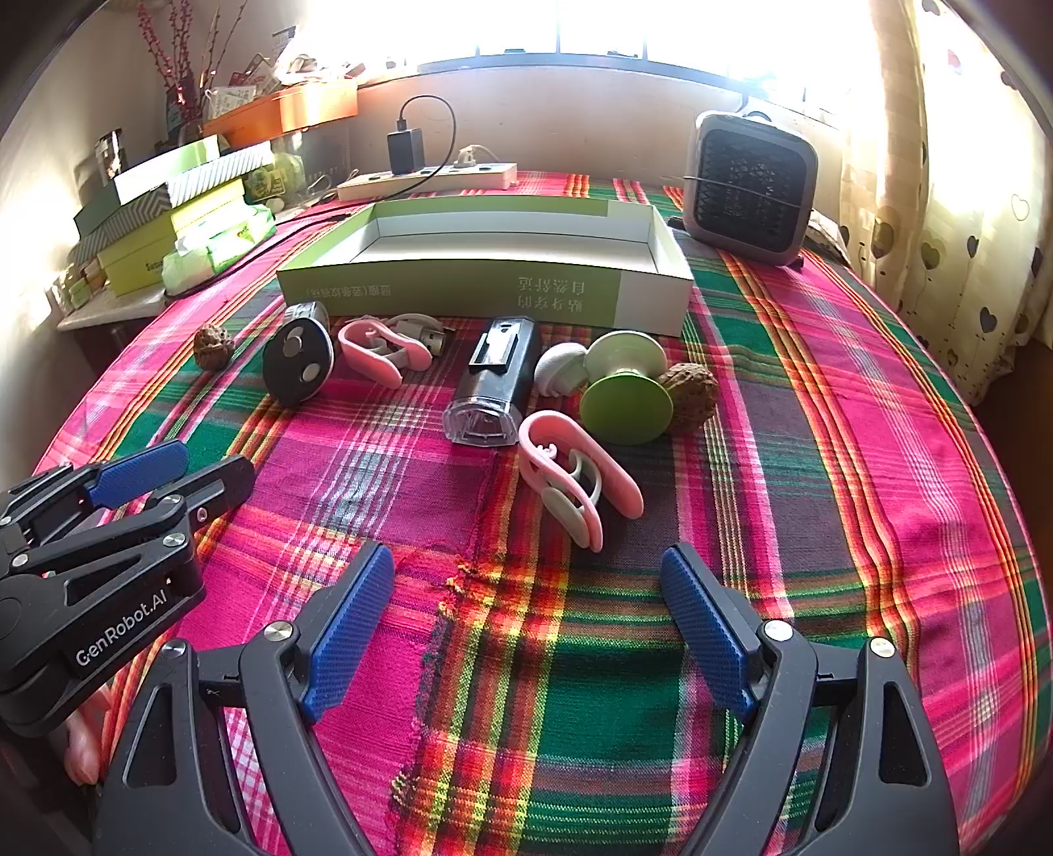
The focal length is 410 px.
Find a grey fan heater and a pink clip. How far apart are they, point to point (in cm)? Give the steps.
Grey fan heater: pixel (751, 174), depth: about 24.5 cm
Pink clip: pixel (546, 432), depth: about 14.0 cm
Gap in the image plane: about 28.7 cm
Depth gap = 24.5 - 14.0 = 10.5 cm
Total distance = sqrt(gap in the image plane^2 + depth gap^2) = sqrt(28.7^2 + 10.5^2) = 30.6 cm
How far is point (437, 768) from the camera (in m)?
0.079
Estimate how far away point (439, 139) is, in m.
0.561
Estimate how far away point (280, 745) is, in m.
0.040
